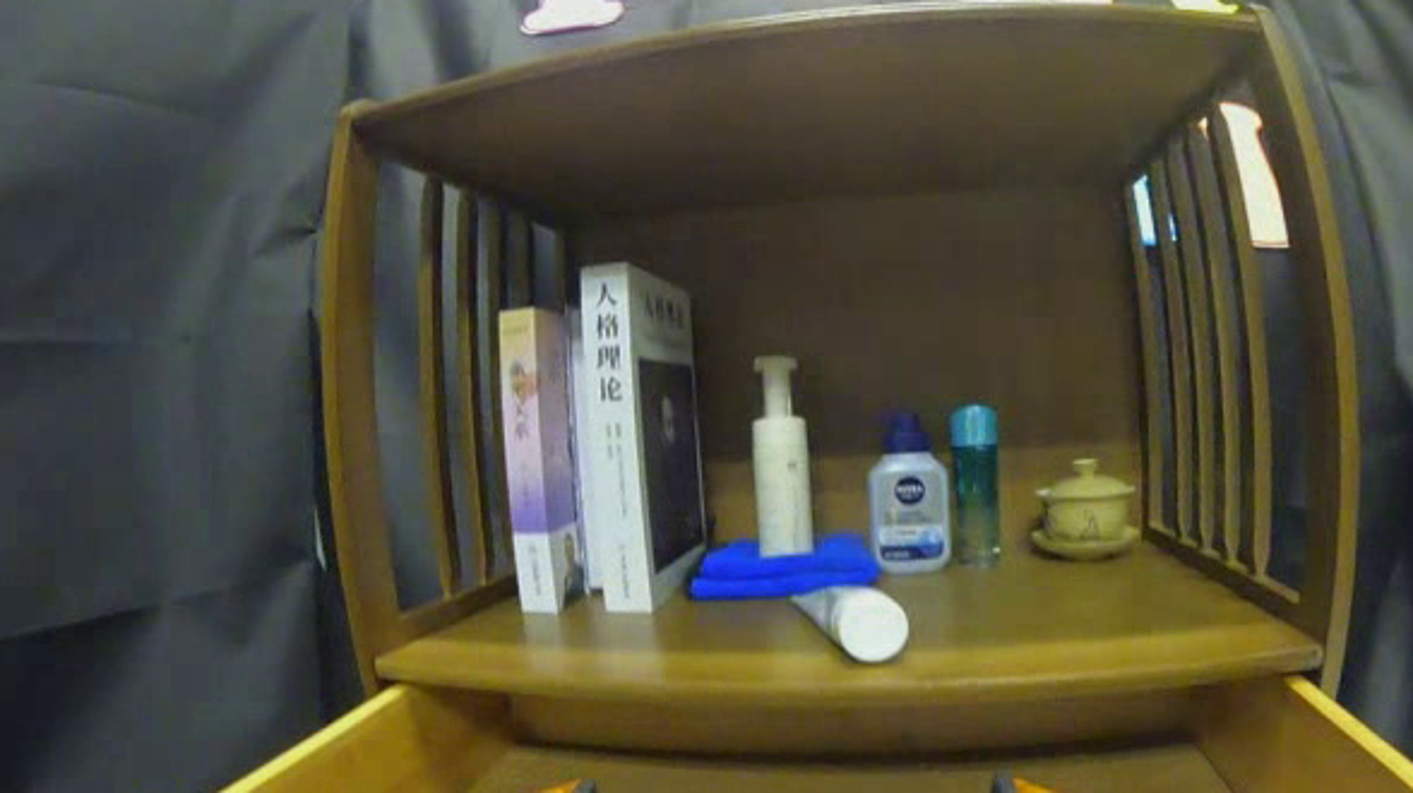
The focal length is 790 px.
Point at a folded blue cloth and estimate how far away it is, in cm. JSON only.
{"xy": [787, 565], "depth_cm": 57.8}
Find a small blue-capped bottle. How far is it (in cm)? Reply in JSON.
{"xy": [909, 501], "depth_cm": 60.4}
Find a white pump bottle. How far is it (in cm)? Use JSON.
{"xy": [782, 457], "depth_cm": 62.9}
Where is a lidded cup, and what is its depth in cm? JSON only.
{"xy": [1087, 513], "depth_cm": 59.7}
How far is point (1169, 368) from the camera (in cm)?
62.1
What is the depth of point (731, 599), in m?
0.558
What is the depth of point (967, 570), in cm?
60.8
